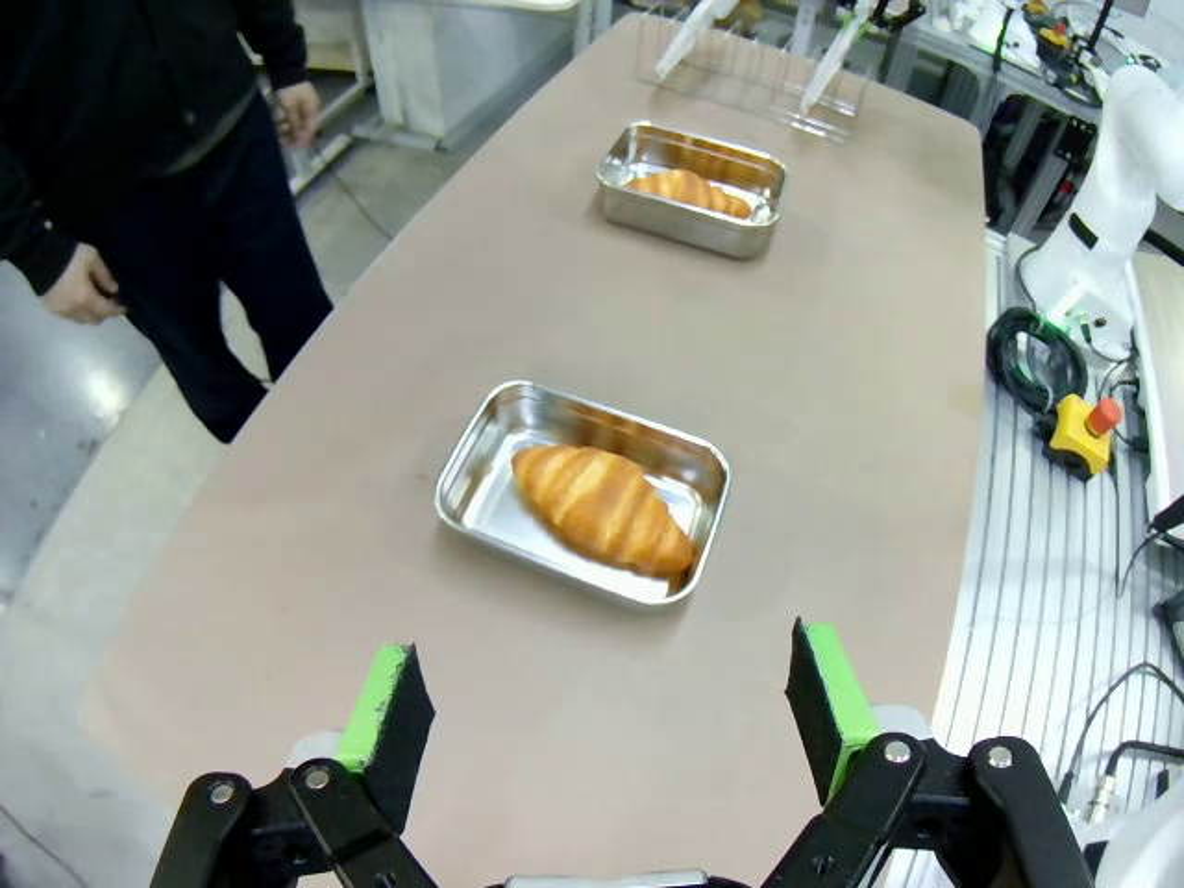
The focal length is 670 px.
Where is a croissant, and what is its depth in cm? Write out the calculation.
Location: (594, 498)
Opposite edges: (549, 447), (665, 577)
Span in pixels = √((665 − 549)² + (577 − 447)²) = 174 px
Real span ≈ 12.4 cm
Depth = focal length × real span ÷ span in pixels = 670 × 12.4 ÷ 174 = 47.7 cm
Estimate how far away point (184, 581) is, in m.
0.451
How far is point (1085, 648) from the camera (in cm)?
58.6
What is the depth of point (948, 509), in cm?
51.4
